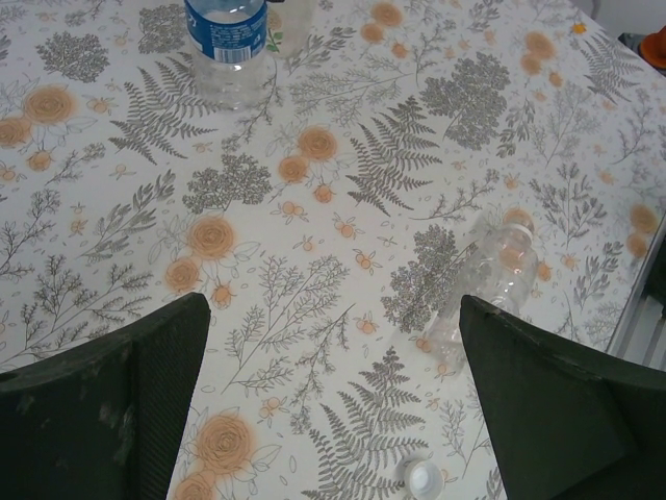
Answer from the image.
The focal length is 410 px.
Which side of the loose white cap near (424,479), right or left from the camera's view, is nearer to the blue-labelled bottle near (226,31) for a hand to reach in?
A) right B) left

B)

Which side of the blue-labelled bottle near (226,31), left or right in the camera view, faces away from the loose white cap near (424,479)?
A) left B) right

A)

